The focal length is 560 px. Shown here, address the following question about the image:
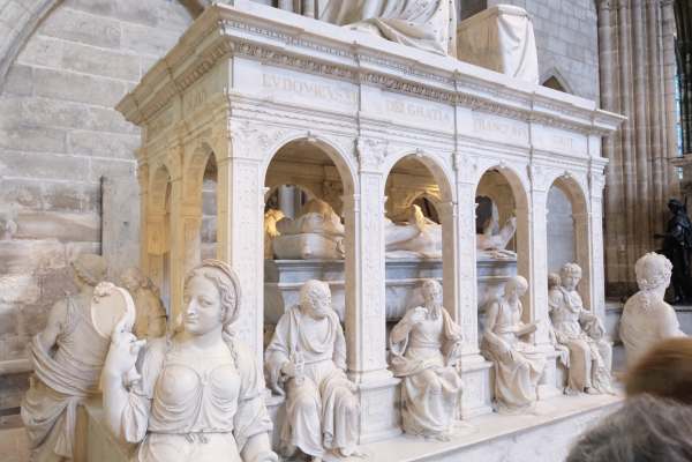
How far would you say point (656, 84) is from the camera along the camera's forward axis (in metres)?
11.8

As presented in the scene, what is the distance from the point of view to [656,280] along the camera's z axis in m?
4.10

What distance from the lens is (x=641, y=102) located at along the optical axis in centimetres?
1172

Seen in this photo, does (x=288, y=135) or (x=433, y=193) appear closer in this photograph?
(x=288, y=135)

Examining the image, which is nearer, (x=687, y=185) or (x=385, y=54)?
(x=385, y=54)

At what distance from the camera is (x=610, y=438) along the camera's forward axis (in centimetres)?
86

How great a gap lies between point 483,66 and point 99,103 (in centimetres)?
446

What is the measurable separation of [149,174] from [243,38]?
87.0 inches

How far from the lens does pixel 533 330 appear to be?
5.11 metres

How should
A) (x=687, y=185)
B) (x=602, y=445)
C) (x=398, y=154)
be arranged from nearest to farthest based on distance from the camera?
(x=602, y=445) → (x=398, y=154) → (x=687, y=185)

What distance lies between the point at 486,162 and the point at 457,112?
56 cm

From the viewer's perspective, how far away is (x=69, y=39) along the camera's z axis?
21.3ft

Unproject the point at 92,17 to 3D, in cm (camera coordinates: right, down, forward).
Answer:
(-299, -251, 662)

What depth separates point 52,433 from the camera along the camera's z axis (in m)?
3.86

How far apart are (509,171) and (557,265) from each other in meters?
6.49

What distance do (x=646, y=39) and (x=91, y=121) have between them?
11172 mm

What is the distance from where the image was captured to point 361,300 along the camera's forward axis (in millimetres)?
4266

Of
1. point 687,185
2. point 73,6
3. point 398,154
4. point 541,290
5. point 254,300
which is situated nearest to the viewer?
point 254,300

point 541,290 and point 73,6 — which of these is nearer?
point 541,290

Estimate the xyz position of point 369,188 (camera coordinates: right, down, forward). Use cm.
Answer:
(19, -33, 439)

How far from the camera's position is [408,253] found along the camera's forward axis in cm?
554

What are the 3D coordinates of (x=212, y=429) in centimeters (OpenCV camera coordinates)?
(-64, 95, 268)

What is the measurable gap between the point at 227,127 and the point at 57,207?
3.56m
